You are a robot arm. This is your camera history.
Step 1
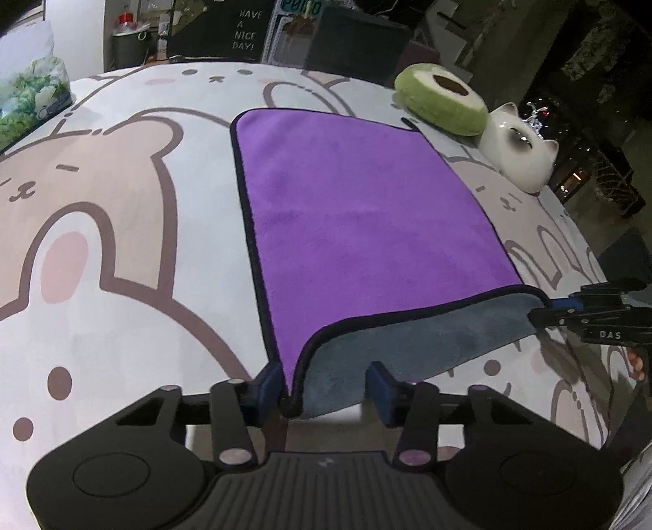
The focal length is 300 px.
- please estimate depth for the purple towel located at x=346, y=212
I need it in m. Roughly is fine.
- Roughly 0.25 m
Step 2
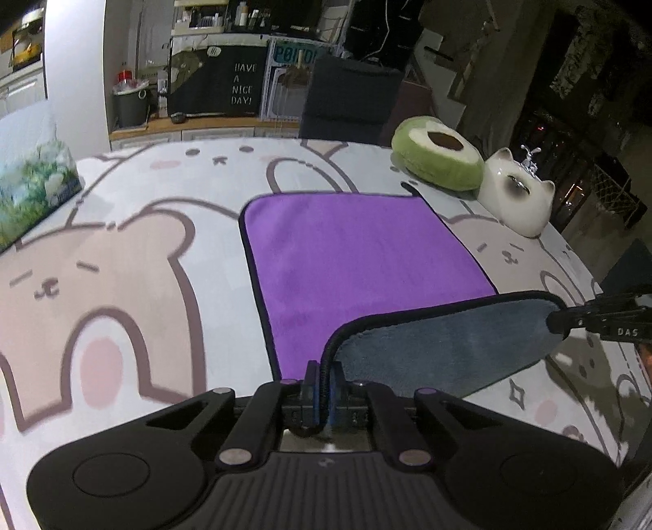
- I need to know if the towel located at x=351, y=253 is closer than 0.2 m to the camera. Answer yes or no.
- No
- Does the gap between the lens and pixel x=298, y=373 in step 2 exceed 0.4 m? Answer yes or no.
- No
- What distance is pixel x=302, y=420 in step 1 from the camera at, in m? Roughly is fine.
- Roughly 0.17 m
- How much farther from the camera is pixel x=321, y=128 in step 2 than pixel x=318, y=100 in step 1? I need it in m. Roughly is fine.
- 0.69 m
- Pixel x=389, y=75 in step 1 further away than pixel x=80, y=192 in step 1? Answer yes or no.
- Yes
